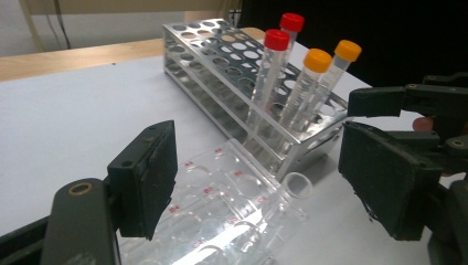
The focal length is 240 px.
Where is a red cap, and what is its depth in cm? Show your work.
Pixel: (291, 23)
Opposite edges: (281, 18), (303, 25)
Apparent size = √((303 − 281)² + (25 − 18)²) = 23 px
True size ≈ 2.2 cm
Depth = focal length × true size ÷ apparent size = 240 × 2.2 ÷ 23 = 23.0 cm
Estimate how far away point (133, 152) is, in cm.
7.5
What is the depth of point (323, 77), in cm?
24.5
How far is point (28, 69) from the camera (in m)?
0.343
